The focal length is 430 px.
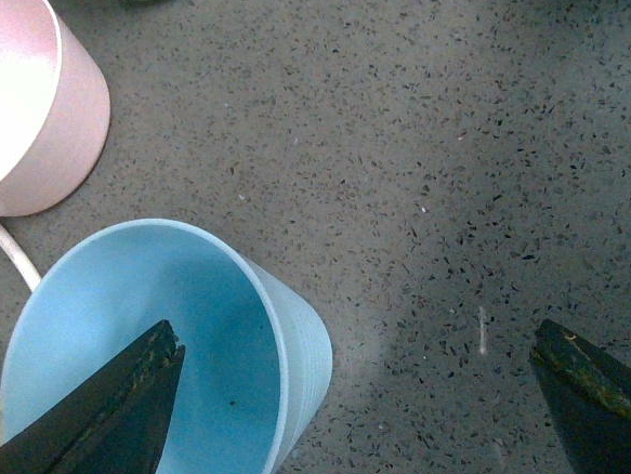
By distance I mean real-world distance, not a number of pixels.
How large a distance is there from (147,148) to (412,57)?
0.133m

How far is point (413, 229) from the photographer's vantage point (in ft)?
0.564

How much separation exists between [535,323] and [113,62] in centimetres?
24.0

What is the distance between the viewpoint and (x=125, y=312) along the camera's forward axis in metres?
0.128

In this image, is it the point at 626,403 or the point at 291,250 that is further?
the point at 291,250

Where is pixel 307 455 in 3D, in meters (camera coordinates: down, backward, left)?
(0.084, -0.166, 0.003)

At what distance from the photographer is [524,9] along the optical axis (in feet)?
0.582

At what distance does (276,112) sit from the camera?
7.84 inches

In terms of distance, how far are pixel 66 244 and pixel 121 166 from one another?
0.048m

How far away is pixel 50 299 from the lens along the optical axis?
0.108 metres

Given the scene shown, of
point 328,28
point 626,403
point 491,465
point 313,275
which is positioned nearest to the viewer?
point 626,403

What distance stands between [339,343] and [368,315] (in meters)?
0.016

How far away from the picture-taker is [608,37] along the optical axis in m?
0.166

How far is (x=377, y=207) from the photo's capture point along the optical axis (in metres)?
0.178

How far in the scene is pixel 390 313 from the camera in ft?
0.552

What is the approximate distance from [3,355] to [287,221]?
16.0 cm

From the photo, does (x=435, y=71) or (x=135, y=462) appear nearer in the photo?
(x=135, y=462)

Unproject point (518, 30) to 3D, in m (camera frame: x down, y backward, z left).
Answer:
(-0.084, -0.176, -0.083)

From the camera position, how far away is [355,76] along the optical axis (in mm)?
192

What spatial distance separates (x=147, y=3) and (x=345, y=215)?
0.167 m

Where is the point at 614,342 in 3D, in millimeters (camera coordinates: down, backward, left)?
(36, -146, -101)

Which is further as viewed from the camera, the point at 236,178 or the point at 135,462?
the point at 236,178

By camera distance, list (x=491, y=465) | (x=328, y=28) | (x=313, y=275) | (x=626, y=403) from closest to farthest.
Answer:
(x=626, y=403) → (x=491, y=465) → (x=313, y=275) → (x=328, y=28)
